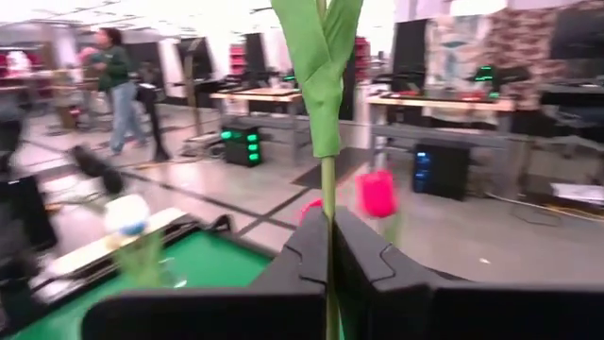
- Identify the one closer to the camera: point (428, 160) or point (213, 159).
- point (428, 160)
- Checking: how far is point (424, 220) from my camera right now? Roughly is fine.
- 2.4 metres
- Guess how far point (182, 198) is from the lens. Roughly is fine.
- 2.9 metres
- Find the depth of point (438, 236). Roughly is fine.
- 2.2 metres
